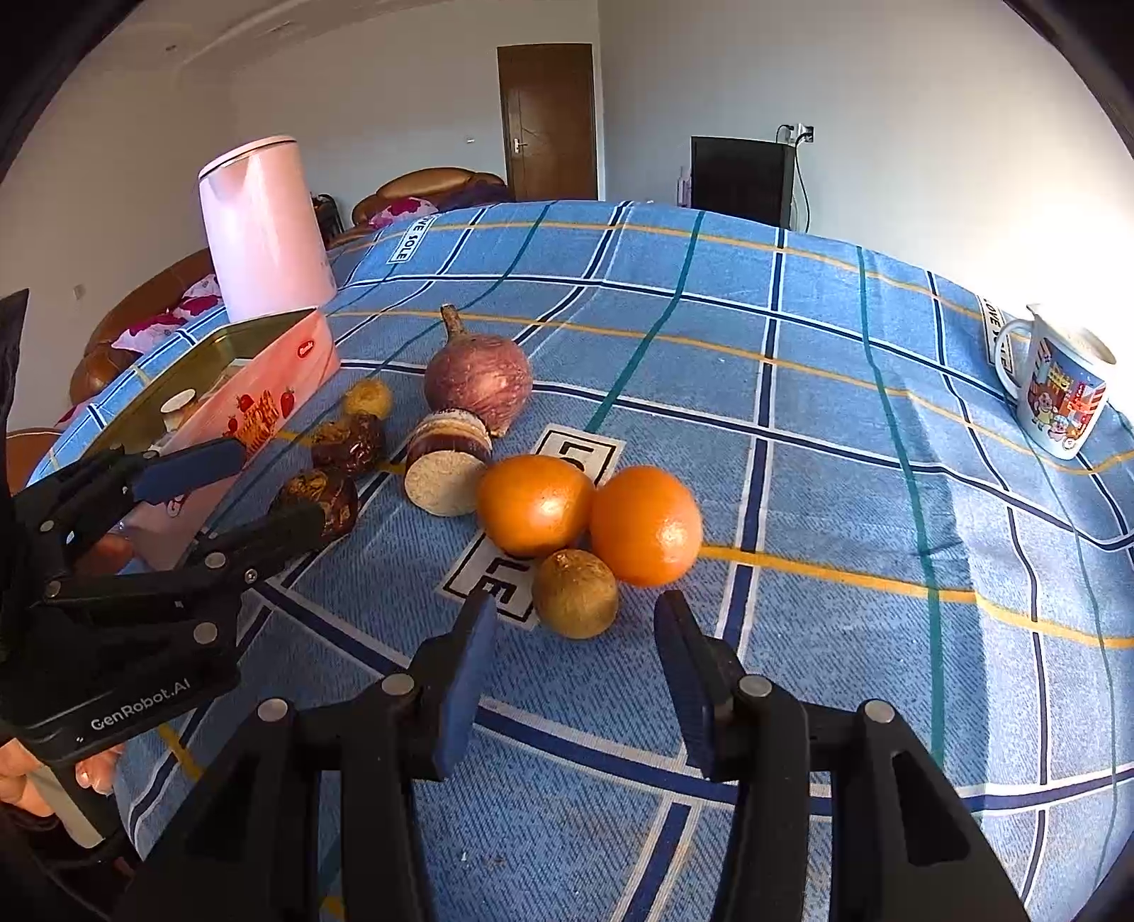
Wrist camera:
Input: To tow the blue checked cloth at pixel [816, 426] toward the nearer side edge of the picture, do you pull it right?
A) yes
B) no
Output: A) yes
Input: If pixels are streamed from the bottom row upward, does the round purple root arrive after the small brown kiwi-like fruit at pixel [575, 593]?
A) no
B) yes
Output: B) yes
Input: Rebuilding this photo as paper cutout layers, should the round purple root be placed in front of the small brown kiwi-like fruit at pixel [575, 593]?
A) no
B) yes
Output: A) no
